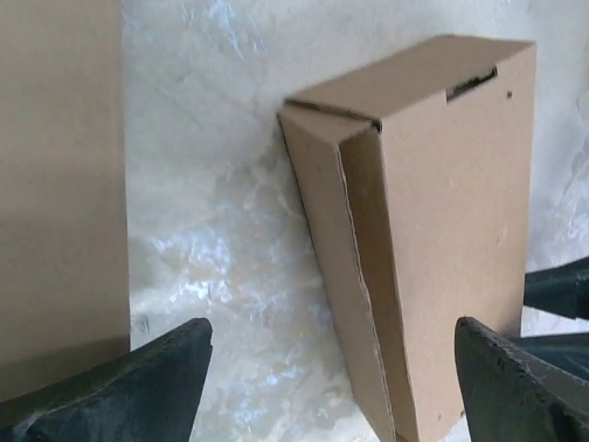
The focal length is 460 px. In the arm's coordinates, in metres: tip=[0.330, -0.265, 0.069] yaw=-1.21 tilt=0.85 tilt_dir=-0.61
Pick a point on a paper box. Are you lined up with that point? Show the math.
Paper box: pixel (52, 190)
Going straight down, the gripper lands at: (244, 275)
Gap right in the image: about -0.064 m
Gap up in the image: about 0.054 m
Image right, in the arm's axes = (cos(yaw), sin(yaw)) = (cos(-1.21), sin(-1.21)) = (0.353, -0.936)
Image up, in the arm's axes = (-sin(yaw), cos(yaw)) = (0.936, 0.353)
Move = gap right * image right + gap up * image up = -0.064 * (0.353, -0.936) + 0.054 * (0.936, 0.353) = (0.028, 0.079) m
Goal = tip + move = (0.330, -0.265) + (0.028, 0.079) = (0.358, -0.186) m
Length of the move = sqrt(0.028^2 + 0.079^2) = 0.084 m
Lined up (within 0.02 m)? 0.084 >= 0.02, so no
